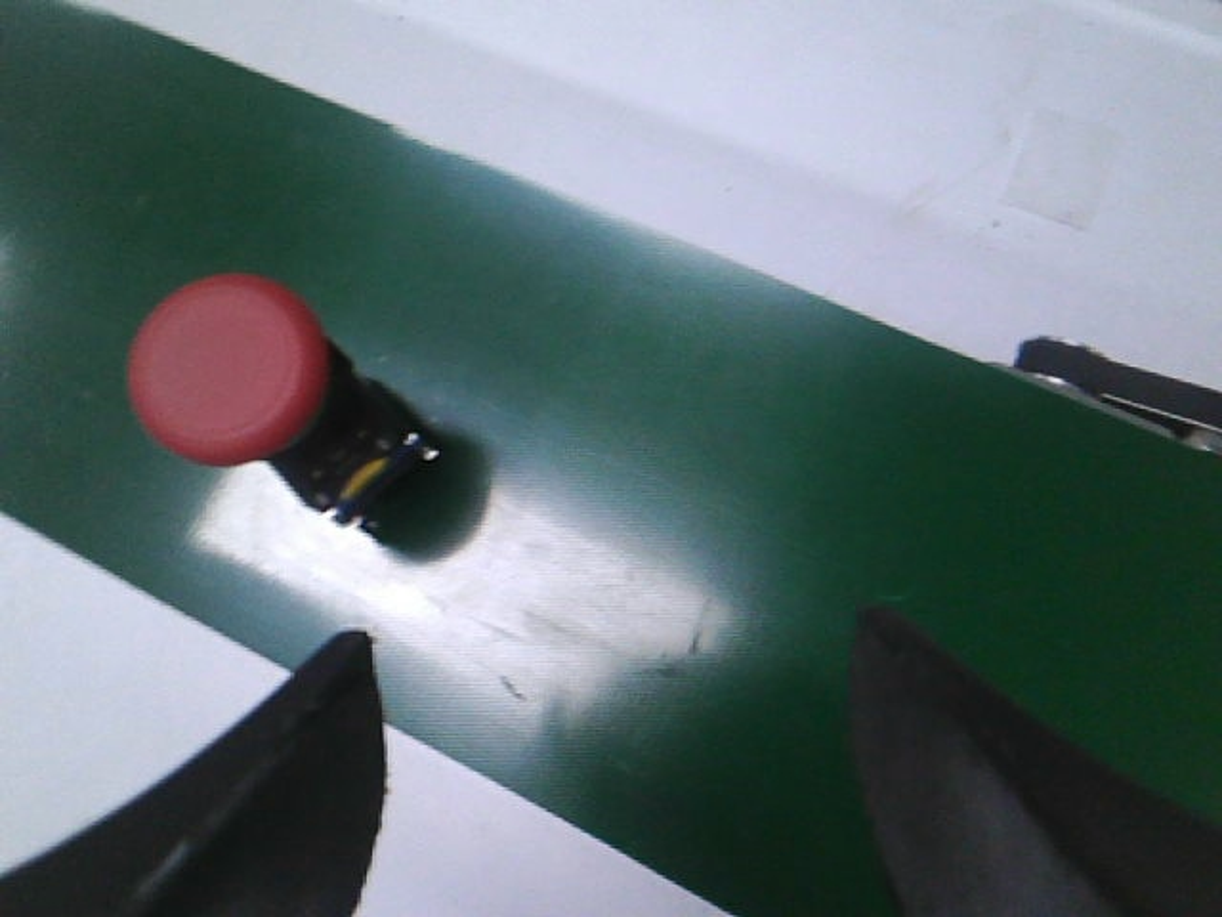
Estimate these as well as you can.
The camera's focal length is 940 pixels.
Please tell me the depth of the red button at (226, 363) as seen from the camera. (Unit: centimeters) About 16.9 centimeters.
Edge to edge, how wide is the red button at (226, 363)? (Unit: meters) Around 0.035 meters across.
